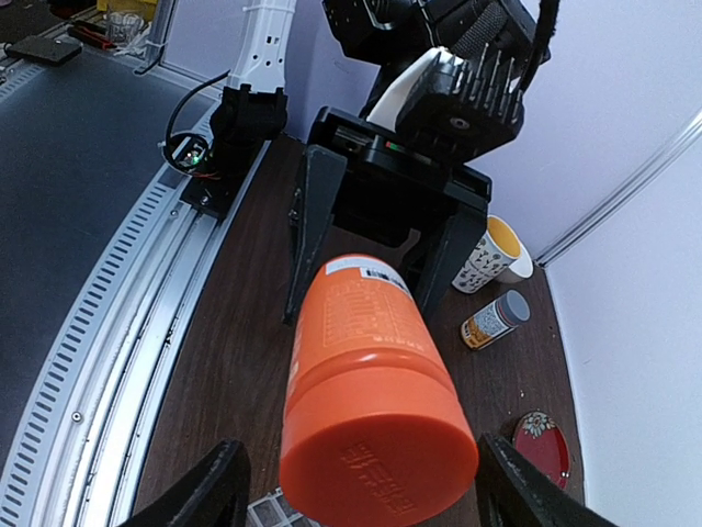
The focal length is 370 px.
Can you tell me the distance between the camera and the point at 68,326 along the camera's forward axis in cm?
29.9

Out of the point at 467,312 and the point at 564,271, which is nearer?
the point at 467,312

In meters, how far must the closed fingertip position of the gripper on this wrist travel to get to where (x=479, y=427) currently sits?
0.47

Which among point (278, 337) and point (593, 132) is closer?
point (278, 337)

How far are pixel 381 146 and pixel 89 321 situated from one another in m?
0.34

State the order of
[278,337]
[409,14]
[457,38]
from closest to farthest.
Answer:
[457,38]
[409,14]
[278,337]

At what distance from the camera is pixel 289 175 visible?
0.59m

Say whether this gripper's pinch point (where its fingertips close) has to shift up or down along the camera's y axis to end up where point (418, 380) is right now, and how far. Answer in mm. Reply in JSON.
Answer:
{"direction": "up", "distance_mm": 26}

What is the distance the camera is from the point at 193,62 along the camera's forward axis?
59.5 centimetres

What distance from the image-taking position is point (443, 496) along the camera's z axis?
0.269 feet

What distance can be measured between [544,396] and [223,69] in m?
0.85

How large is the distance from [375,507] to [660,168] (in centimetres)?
91.5

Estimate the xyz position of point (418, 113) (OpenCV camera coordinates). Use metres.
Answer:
(0.022, -0.051, 0.122)

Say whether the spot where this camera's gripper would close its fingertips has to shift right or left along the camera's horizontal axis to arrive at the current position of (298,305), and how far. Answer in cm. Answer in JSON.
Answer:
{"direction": "left", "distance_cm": 2.7}

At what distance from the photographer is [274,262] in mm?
480

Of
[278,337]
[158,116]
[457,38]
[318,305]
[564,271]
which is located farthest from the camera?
[564,271]

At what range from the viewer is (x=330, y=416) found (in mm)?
76

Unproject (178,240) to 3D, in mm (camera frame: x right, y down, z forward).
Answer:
(-220, -24, 423)

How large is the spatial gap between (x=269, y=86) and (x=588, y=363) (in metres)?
0.78

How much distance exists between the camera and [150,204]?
429 mm

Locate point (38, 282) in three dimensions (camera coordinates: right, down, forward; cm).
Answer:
(-34.4, 2.4, 30.1)

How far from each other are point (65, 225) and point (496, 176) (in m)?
0.77

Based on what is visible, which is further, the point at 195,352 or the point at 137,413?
the point at 195,352

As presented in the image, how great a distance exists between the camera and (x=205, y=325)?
386mm

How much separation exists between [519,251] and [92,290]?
1.997 ft

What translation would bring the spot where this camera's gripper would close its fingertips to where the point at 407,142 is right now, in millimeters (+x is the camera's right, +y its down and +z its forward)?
(19, -103, 54)

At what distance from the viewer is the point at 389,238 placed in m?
0.22
